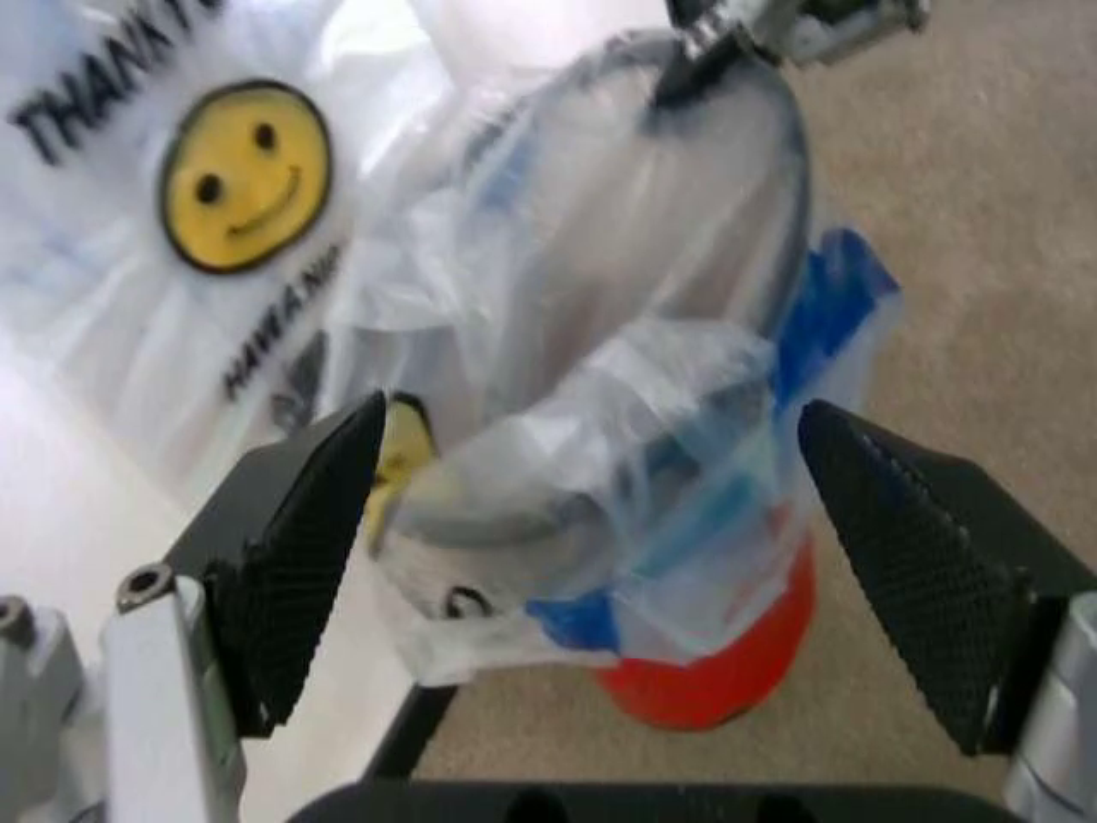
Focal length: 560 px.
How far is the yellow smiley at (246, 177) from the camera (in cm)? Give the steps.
Real size ≈ 10.7 cm
Endpoints: (161, 177), (329, 177)
Size in pixels = 329 - 161 = 168 px
Depth = focal length × real size / size in pixels = 560 × 10.7 / 168 = 35.7 cm
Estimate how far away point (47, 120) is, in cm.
31.9
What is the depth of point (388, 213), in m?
0.283
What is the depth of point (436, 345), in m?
0.259
